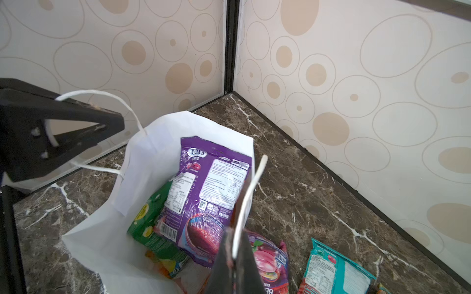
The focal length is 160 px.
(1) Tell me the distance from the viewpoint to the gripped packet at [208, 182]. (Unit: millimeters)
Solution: 244 millimeters
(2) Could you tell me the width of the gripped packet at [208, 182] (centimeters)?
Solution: 9.8 centimeters
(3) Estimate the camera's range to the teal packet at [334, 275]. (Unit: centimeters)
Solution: 34.4 centimeters
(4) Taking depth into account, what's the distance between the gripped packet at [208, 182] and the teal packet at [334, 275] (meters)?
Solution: 0.335 meters
